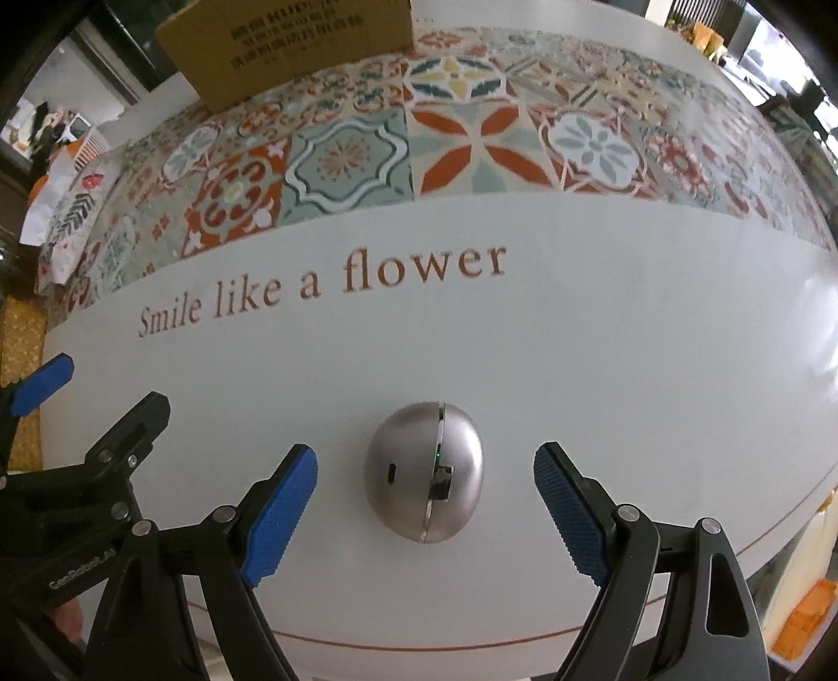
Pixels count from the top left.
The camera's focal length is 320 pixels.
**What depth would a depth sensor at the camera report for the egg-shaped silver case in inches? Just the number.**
4.6

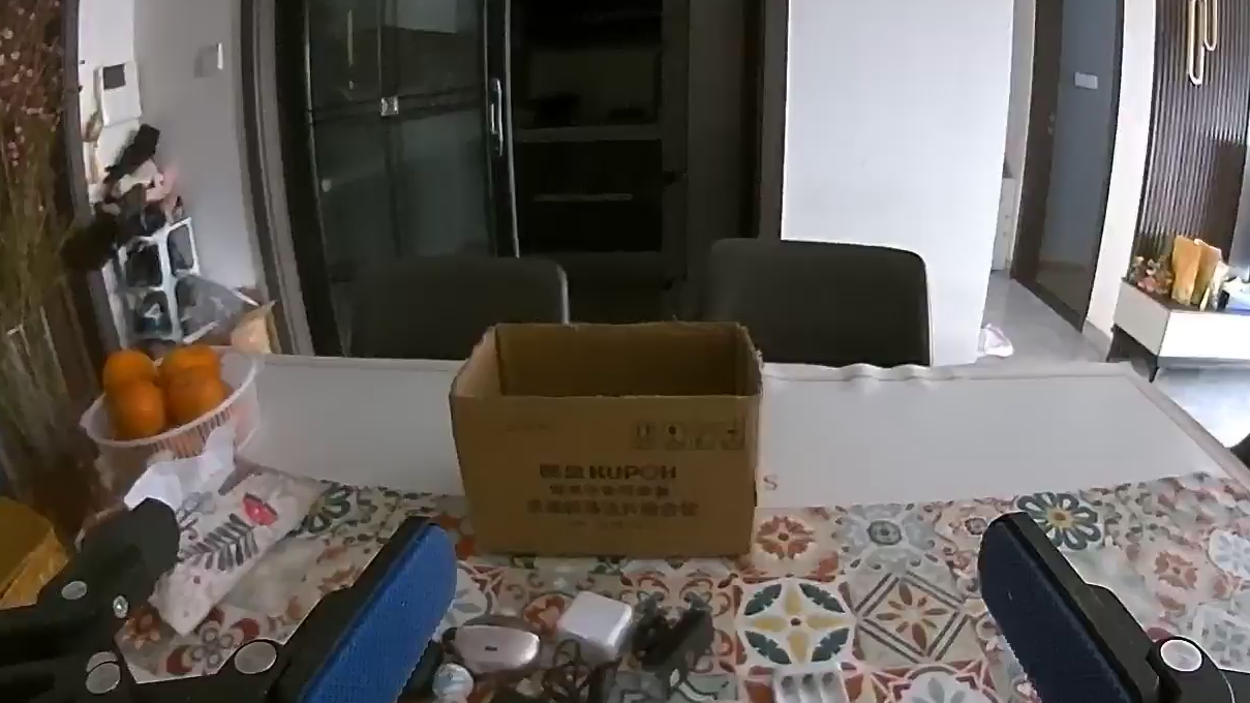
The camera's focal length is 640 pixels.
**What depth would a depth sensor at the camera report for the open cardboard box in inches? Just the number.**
17.7

